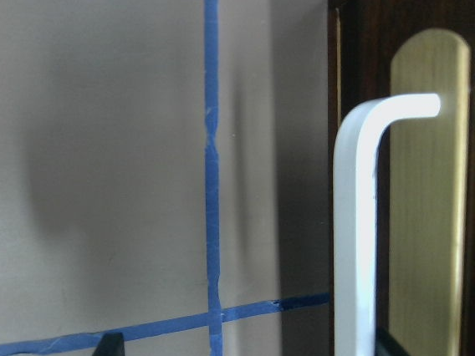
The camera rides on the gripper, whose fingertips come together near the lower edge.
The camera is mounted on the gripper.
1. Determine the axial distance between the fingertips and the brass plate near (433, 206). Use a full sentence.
Along the gripper's pointing direction, the brass plate near (433, 206) lies ahead of the fingertips by 0.006 m.
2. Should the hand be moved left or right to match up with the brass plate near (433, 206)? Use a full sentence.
In this image, the brass plate near (433, 206) sits on the gripper's right.
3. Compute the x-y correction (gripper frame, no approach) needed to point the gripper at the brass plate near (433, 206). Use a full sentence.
To line the gripper up with the brass plate near (433, 206) in its own frame, it should move 0.080 m to the right and 0.055 m up.
